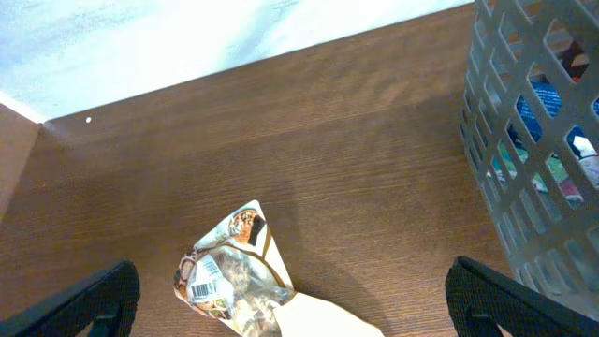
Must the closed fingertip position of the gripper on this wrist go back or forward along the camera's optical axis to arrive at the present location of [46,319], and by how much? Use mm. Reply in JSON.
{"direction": "back", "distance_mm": 35}

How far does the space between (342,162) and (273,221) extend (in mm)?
105

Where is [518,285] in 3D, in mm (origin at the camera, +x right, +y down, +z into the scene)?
(54, 29, 74)

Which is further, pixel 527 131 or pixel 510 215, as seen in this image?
pixel 510 215

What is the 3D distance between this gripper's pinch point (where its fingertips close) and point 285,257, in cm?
23.6

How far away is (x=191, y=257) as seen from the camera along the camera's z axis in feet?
0.941

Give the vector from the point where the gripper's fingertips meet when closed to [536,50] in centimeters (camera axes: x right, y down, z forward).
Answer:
(10.4, -8.5, 3.5)

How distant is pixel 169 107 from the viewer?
1.582 feet

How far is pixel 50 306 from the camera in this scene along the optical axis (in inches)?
2.52

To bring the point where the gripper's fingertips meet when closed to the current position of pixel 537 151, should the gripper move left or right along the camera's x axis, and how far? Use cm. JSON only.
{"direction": "right", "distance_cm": 12.0}

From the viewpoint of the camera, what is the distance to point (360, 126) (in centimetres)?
37.4

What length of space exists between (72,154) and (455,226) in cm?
56.4

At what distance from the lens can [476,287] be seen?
3.20 inches

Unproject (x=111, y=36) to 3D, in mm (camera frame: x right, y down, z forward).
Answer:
(-264, -187, 422)

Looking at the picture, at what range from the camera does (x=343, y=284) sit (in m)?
0.296

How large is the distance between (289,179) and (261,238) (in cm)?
8.7

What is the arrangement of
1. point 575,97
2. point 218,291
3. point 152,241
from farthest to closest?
point 152,241 > point 218,291 > point 575,97

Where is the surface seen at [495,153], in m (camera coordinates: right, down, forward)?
(0.135, -0.010, 0.209)

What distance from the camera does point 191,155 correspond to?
0.424 metres

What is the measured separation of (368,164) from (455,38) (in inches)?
8.52

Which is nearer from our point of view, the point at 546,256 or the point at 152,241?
the point at 546,256

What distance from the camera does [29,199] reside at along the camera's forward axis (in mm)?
468

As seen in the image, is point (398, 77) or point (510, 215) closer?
point (510, 215)

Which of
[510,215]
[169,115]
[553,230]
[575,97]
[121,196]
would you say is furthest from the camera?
[169,115]

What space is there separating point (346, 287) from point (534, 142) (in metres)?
0.205

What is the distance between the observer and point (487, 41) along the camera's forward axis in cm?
17.8

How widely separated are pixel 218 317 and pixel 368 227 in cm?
16.6
